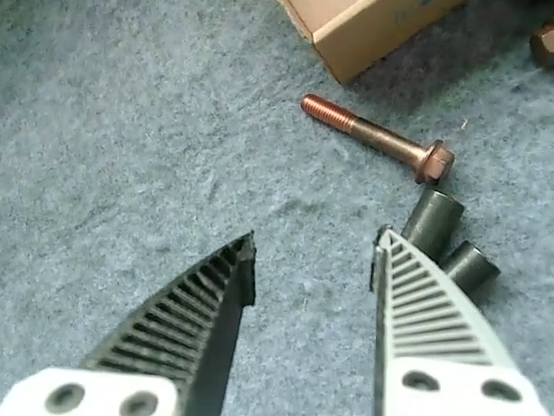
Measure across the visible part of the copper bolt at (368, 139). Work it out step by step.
Real size ~ 6.4 cm
Opposite edges: (321, 122), (449, 169)
Size in pixels = sqrt((449 - 321)**2 + (169 - 122)**2) = 136 px
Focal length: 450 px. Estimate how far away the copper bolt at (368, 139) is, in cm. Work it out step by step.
Depth = focal length * real size / size in pixels = 450 * 6.4 / 136 = 21.2 cm
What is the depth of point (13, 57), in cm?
30.7
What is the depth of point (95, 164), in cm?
27.1
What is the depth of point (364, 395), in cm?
20.1
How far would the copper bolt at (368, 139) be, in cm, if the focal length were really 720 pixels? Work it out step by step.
Depth = focal length * real size / size in pixels = 720 * 6.4 / 136 = 33.9 cm
